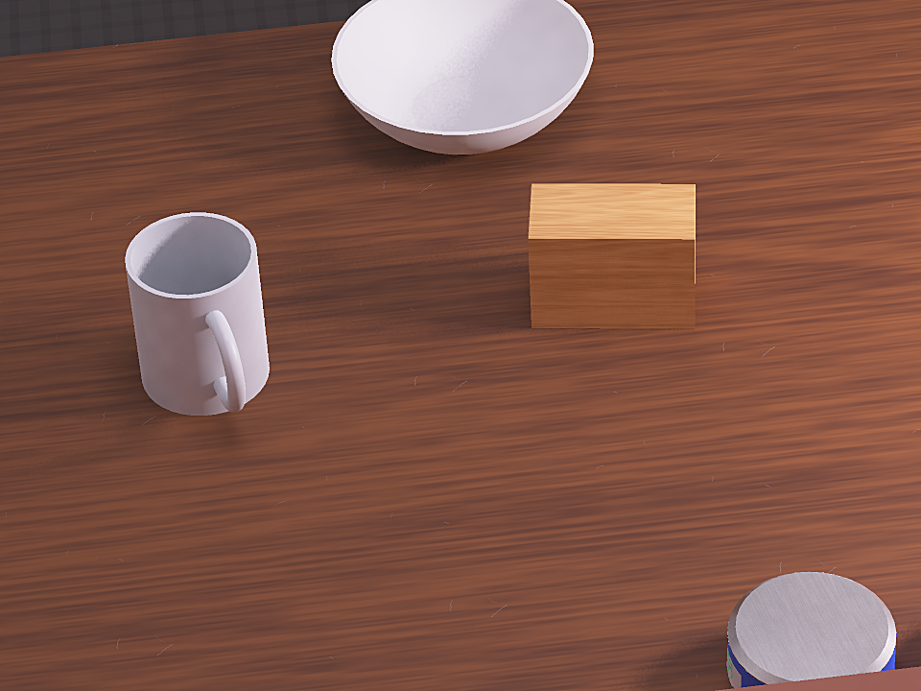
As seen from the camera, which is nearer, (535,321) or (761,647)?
(761,647)

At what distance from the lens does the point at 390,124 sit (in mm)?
2074

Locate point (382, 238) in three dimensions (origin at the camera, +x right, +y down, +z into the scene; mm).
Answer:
(-46, -63, 2069)

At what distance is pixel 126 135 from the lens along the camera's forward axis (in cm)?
215.1

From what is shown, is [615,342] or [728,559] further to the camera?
[615,342]

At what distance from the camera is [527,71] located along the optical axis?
7.109ft

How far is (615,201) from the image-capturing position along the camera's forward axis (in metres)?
1.979

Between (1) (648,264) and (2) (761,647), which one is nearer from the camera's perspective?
(2) (761,647)

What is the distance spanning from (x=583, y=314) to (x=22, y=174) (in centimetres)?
37.0

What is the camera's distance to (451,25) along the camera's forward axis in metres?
2.184

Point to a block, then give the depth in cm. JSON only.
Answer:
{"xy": [612, 256], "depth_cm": 196.4}

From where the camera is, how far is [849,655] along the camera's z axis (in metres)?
1.761

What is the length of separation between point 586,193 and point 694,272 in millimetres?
76

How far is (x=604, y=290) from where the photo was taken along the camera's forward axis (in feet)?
6.501

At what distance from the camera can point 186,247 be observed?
1.970 m

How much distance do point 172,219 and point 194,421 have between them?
11.3 cm

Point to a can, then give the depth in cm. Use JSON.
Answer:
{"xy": [808, 631], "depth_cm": 177.4}

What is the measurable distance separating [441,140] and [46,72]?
0.934 feet

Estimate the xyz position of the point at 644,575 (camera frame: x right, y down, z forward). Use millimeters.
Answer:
(97, 121, 1856)
